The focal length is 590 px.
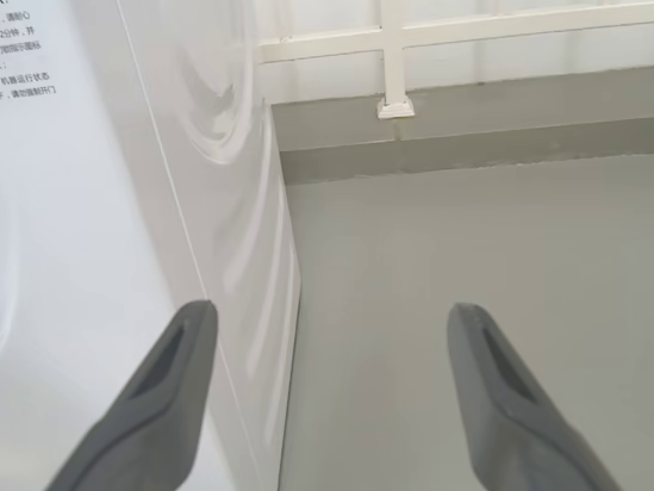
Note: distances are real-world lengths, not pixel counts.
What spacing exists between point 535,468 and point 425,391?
631 mm

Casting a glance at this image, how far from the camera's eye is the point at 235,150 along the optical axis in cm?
51.9

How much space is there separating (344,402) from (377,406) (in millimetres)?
39

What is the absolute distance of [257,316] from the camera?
0.548m

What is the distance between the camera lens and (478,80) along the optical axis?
129.0 centimetres

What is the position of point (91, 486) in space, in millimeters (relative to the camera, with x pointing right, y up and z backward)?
(-28, -29, -68)

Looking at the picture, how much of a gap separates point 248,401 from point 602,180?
0.815 metres

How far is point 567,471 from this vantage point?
7.2 cm

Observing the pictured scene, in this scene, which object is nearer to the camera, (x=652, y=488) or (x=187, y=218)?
(x=187, y=218)

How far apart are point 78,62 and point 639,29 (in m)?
1.276

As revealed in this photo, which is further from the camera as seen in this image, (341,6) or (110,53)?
(341,6)

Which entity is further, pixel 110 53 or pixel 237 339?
pixel 237 339

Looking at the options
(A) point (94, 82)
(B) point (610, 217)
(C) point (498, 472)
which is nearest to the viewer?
(C) point (498, 472)

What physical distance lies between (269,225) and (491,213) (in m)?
0.486

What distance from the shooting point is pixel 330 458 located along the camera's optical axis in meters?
0.617

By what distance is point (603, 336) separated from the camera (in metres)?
0.725

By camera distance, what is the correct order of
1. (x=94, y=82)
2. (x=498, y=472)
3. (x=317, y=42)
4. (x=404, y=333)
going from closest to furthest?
(x=498, y=472), (x=94, y=82), (x=404, y=333), (x=317, y=42)

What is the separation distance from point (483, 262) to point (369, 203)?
27.0 cm

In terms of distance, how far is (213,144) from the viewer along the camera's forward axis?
45.5cm

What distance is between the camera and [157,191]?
0.328m

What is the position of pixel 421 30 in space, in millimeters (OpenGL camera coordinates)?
(177, 413, -1144)

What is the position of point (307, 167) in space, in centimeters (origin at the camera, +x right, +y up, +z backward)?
(-4.1, 15.3, -115.7)

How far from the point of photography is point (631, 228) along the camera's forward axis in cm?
91.1
